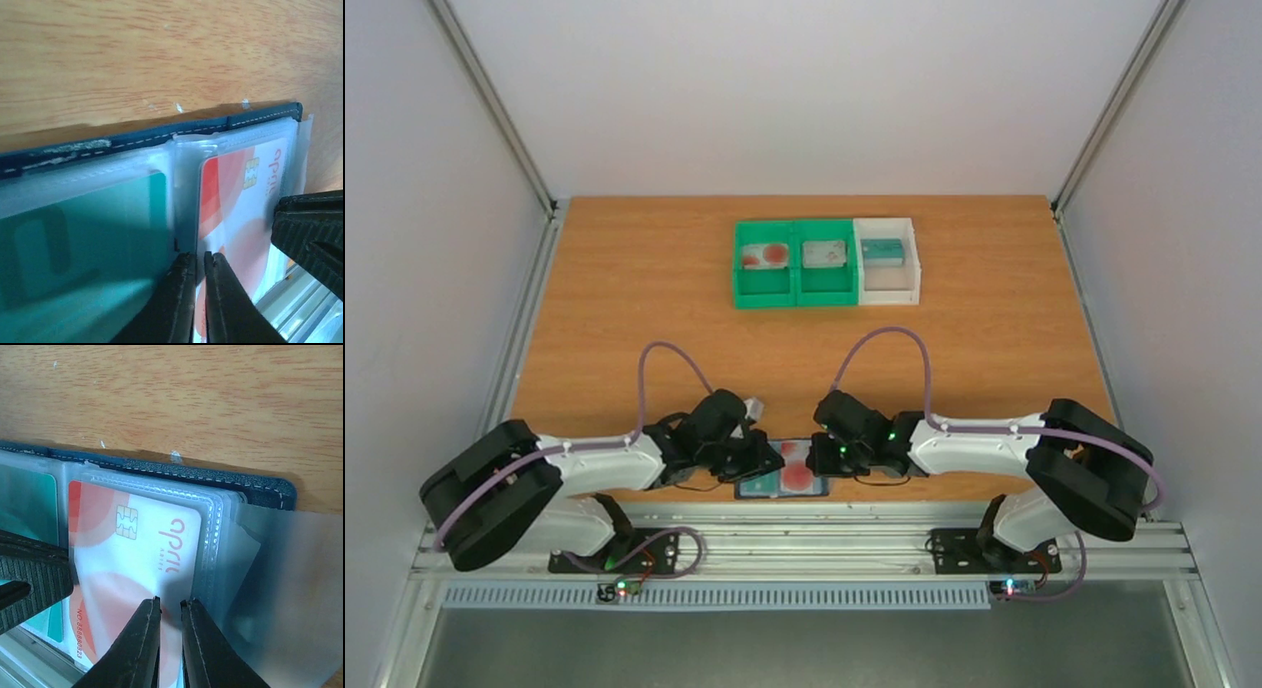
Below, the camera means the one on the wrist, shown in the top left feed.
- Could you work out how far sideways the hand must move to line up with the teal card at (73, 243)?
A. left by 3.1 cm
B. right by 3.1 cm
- A.
